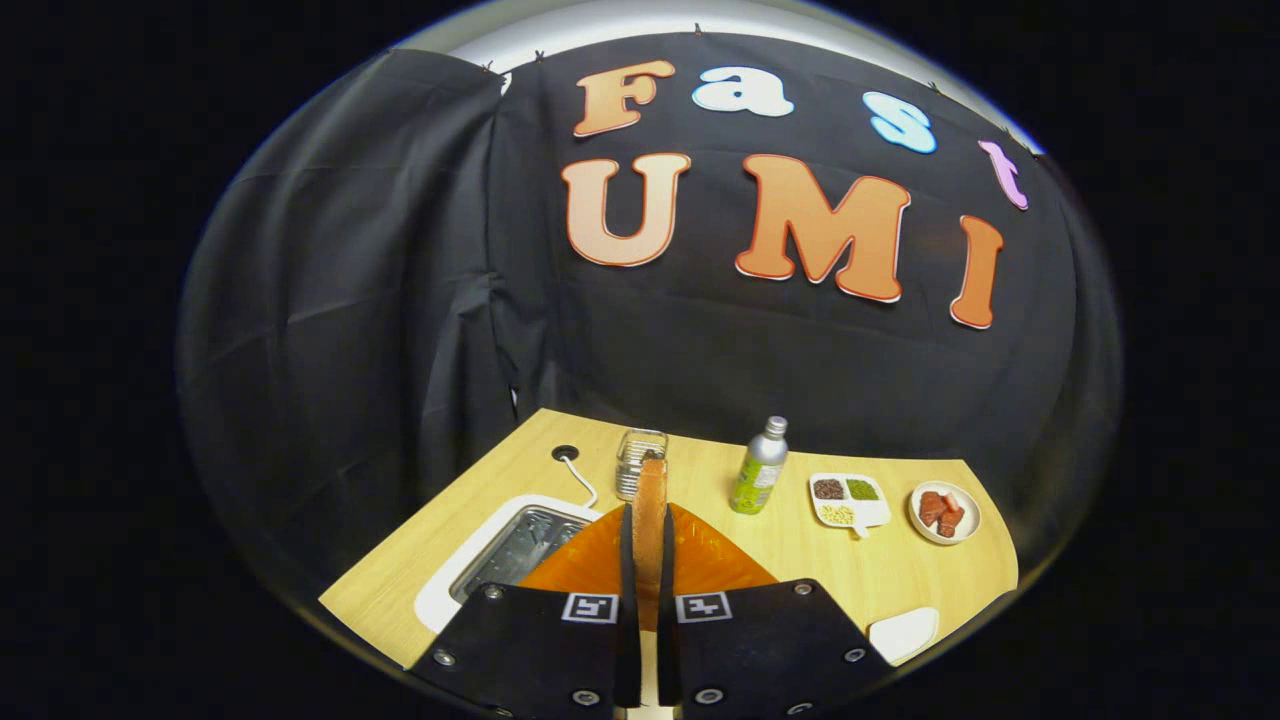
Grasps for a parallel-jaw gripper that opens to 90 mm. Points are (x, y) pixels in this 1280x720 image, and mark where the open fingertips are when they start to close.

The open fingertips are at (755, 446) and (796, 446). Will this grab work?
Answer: No

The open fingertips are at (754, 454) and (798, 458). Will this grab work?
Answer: No

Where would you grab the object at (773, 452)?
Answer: [[751, 433], [791, 436]]

